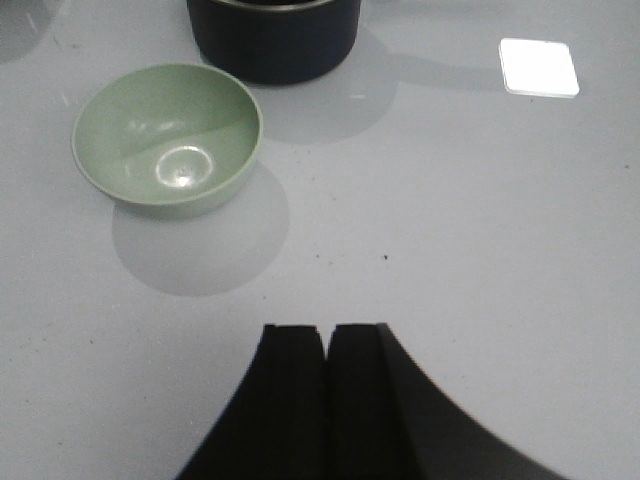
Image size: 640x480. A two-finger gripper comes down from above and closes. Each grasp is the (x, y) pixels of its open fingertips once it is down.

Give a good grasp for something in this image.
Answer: [[54, 183], [136, 172]]

